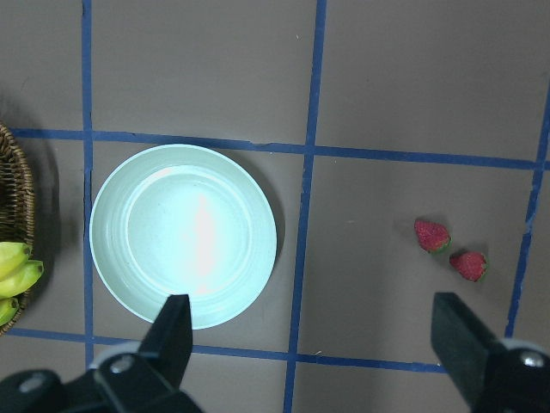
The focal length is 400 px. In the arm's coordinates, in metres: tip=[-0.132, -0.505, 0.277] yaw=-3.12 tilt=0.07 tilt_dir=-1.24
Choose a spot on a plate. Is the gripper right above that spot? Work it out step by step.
Plate: at (182, 223)
Going straight down, the gripper lands at: (304, 205)
Gap right in the image ≈ -0.131 m
Gap up in the image ≈ -0.016 m
Image right, in the arm's axes = (cos(yaw), sin(yaw)) = (cos(-3.12), sin(-3.12)) = (-1.000, -0.022)
Image up, in the arm's axes = (-sin(yaw), cos(yaw)) = (0.022, -1.000)
Move = gap right * image right + gap up * image up = -0.131 * (-1.000, -0.022) + (-0.016) * (0.022, -1.000) = (0.131, 0.019) m
Target = tip + move = (-0.132, -0.505) + (0.131, 0.019) = (-0.001, -0.486) m
Distance to move = sqrt(0.131^2 + 0.019^2) = 0.132 m
Lined up (within 0.02 m)? 0.132 >= 0.02, so no
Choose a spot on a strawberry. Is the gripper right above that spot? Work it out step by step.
Strawberry: at (434, 238)
Going straight down, the gripper lands at: (304, 205)
Gap right in the image ≈ 0.130 m
Gap up in the image ≈ -0.032 m
Image right, in the arm's axes = (cos(yaw), sin(yaw)) = (cos(-3.12), sin(-3.12)) = (-1.000, -0.022)
Image up, in the arm's axes = (-sin(yaw), cos(yaw)) = (0.022, -1.000)
Move = gap right * image right + gap up * image up = 0.130 * (-1.000, -0.022) + (-0.032) * (0.022, -1.000) = (-0.131, 0.029) m
Target = tip + move = (-0.132, -0.505) + (-0.131, 0.029) = (-0.263, -0.476) m
Distance to move = sqrt((-0.131)^2 + 0.029^2) = 0.134 m
Lined up (within 0.02 m)? 0.134 >= 0.02, so no
